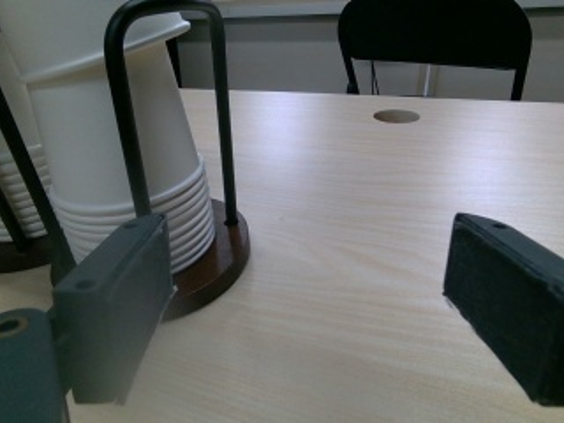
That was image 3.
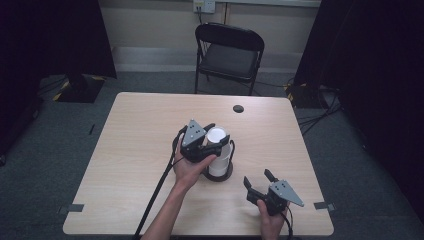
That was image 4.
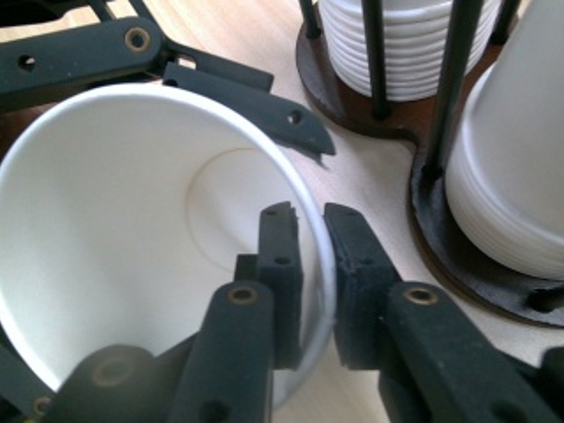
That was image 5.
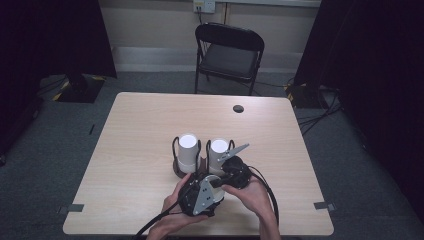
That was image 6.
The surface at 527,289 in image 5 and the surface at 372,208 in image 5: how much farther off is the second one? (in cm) 3.6 cm.
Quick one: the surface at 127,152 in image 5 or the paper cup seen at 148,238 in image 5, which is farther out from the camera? The paper cup seen at 148,238 in image 5.
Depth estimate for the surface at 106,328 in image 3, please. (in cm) 6.7 cm.
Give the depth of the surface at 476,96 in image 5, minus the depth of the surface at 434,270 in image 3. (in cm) -7.9 cm.
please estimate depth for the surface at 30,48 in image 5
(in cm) 7.6 cm.
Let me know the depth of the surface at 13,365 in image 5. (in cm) 8.7 cm.
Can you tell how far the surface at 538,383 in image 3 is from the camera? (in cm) 6.2 cm.
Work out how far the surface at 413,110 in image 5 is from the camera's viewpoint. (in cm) 17.9 cm.
